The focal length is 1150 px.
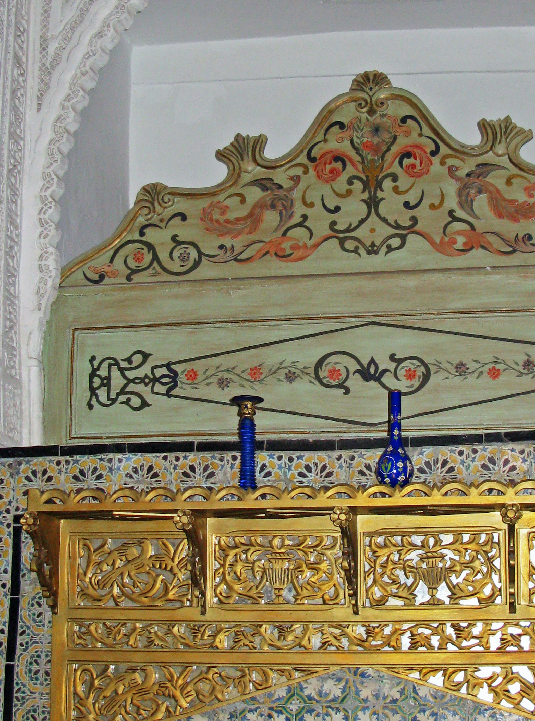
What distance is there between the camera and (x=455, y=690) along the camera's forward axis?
117 inches

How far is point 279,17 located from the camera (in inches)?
168

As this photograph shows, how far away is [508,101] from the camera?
13.6ft

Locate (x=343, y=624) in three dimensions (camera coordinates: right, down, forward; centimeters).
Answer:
(20, 70, 305)

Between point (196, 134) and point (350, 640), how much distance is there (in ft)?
6.81

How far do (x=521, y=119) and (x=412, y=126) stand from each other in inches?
28.2

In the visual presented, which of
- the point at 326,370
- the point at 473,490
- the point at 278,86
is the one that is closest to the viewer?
the point at 473,490

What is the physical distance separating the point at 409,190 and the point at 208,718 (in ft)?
5.44

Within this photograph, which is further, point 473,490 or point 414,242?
point 414,242

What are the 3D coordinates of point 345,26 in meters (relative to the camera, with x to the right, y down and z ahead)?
(0.29, -1.25, 4.29)

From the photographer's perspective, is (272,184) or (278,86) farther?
(278,86)

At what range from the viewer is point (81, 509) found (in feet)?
9.90

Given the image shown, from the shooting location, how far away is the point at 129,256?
3624mm

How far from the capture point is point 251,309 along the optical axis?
11.5 ft

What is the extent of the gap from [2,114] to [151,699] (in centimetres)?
177

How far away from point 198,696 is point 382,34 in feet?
8.26

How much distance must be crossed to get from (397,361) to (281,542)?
640 mm

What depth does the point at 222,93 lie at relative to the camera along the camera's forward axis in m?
4.33

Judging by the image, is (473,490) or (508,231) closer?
(473,490)

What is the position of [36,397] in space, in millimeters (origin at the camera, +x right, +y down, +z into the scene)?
(-697, 112, 3516)

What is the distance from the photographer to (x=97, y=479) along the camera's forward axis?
11.0 feet

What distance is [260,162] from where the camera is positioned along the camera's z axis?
3642mm

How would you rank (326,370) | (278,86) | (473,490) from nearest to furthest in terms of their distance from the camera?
(473,490) < (326,370) < (278,86)
